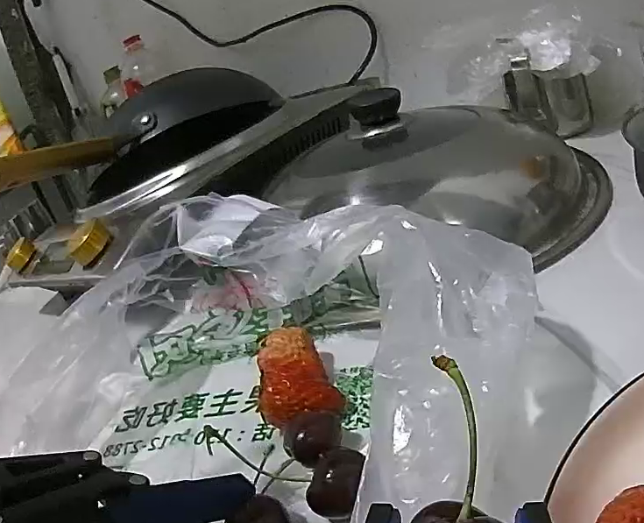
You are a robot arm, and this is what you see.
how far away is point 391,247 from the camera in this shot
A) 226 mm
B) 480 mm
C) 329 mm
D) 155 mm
A) 226 mm
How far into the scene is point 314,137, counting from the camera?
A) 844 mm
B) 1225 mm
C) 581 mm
C) 581 mm
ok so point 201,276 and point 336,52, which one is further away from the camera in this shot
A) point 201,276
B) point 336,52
B) point 336,52
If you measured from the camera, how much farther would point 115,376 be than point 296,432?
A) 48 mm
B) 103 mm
B) 103 mm
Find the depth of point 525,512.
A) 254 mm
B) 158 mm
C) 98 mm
C) 98 mm
